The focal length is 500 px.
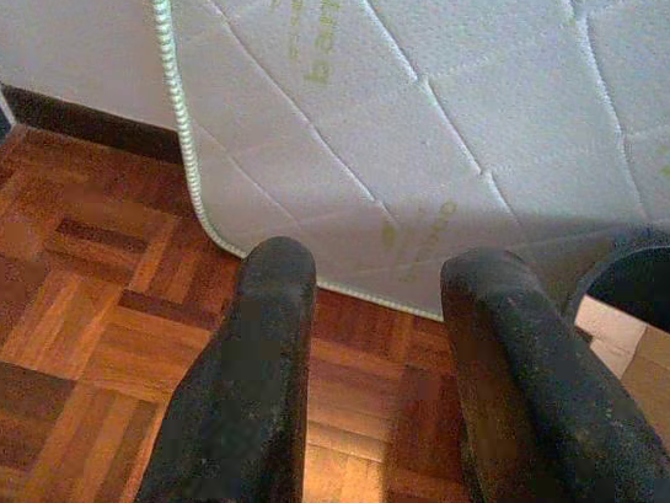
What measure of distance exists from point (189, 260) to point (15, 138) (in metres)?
0.334

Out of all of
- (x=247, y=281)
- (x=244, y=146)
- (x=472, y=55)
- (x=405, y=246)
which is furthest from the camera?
(x=405, y=246)

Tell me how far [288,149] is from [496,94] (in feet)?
0.603

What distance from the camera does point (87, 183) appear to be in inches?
27.87

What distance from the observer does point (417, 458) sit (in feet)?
1.904

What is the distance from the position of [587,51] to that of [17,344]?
647mm

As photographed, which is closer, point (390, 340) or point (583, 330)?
point (583, 330)

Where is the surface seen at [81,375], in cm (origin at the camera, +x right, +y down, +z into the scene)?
(-29.4, 14.4, 58.2)

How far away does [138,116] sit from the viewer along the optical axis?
26.76 inches

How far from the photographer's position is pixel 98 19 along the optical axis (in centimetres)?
53.9

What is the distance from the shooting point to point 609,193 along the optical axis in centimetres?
40.3

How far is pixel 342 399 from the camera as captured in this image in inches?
23.77

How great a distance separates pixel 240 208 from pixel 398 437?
0.324 m

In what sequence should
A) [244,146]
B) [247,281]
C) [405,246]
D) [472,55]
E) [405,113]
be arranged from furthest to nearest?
[405,246], [244,146], [405,113], [472,55], [247,281]

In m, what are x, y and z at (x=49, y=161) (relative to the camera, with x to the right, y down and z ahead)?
(-0.412, -0.130, 0.718)

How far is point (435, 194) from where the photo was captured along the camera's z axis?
0.449 metres

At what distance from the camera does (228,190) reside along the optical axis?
1.718 feet

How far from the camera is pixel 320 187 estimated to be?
478mm

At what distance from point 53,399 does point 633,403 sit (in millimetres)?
634

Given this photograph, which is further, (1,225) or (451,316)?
(1,225)

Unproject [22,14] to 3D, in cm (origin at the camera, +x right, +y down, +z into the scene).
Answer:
(-35.7, -27.1, 56.4)

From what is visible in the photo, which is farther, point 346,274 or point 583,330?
point 346,274

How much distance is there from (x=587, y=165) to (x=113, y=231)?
58.0 centimetres
